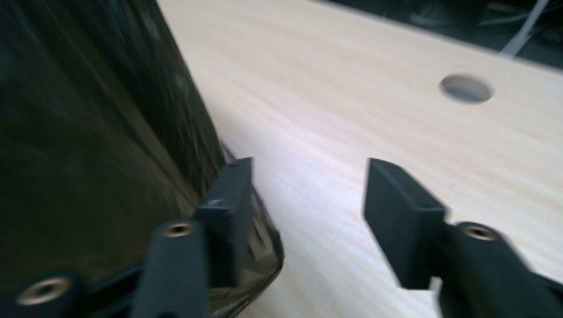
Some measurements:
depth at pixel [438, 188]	23 centimeters
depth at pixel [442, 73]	32 centimeters
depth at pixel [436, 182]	23 centimeters
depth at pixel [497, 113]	28 centimeters
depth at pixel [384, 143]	26 centimeters
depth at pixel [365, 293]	18 centimeters
